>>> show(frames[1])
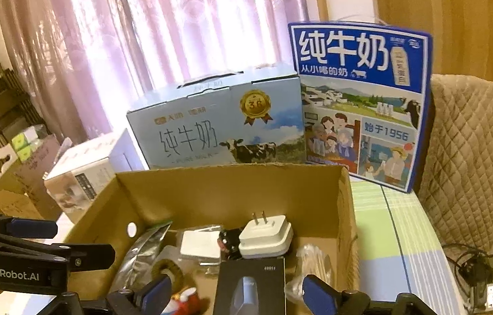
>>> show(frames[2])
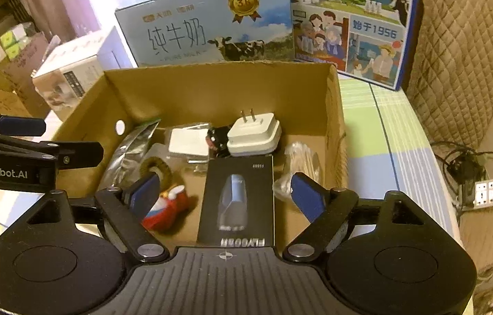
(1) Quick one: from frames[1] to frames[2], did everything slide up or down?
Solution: Up.
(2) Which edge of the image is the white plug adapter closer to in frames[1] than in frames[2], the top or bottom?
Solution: Bottom.
